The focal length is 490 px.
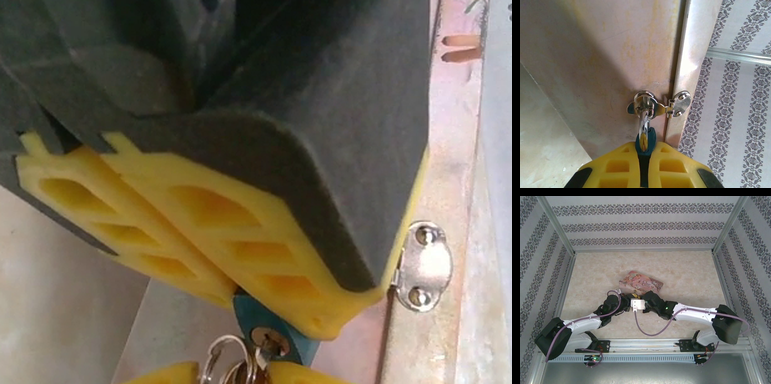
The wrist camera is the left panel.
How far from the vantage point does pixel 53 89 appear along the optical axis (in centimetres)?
4.4

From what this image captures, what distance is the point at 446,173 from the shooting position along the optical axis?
0.130 m

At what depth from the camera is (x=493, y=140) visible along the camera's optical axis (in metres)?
0.586

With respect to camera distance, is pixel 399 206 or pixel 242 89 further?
pixel 399 206

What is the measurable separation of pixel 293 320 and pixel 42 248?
0.143 metres

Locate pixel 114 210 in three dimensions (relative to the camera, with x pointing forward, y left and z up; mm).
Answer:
(69, 20, -3)

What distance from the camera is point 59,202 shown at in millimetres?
70

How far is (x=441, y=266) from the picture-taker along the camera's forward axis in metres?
0.118

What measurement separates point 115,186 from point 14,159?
1.4 centimetres

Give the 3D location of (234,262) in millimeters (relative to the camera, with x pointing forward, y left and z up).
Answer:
(70, 3, -10)

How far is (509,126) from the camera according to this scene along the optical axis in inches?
22.79

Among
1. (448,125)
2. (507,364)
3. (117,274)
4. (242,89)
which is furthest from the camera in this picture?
(507,364)

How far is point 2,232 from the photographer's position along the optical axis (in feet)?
0.607

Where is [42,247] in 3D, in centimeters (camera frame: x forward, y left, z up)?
(19.6, 8.7, -2.3)

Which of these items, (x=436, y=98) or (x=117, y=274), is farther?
(x=117, y=274)

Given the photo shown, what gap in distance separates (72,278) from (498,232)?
51.5 cm

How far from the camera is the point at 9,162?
0.063 metres

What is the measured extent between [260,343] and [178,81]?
6.6cm

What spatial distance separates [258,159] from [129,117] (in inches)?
0.50

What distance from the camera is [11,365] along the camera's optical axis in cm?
17.9

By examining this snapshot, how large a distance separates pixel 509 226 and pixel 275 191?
1.949 ft

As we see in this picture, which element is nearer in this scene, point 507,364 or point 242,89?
point 242,89

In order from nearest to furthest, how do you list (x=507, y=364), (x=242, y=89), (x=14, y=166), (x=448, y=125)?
1. (x=242, y=89)
2. (x=14, y=166)
3. (x=448, y=125)
4. (x=507, y=364)
